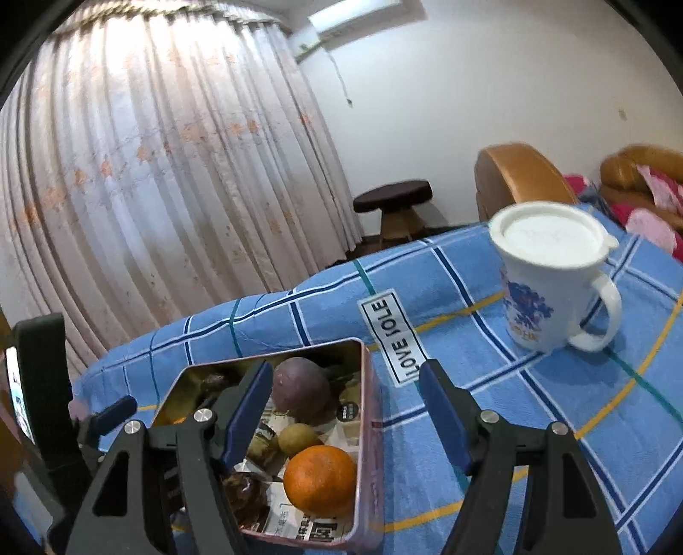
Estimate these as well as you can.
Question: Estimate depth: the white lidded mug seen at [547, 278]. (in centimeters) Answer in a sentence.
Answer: The camera sees the white lidded mug seen at [547, 278] at a depth of 12.7 centimeters.

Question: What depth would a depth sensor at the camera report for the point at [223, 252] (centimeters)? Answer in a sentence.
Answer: From the viewpoint of this photo, the point at [223, 252] is 124.8 centimeters away.

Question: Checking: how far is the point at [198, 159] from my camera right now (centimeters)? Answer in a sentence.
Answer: Relative to the camera, the point at [198, 159] sits at a depth of 103.1 centimeters.

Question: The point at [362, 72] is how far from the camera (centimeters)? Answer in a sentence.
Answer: The point at [362, 72] sits 166.5 centimeters from the camera.

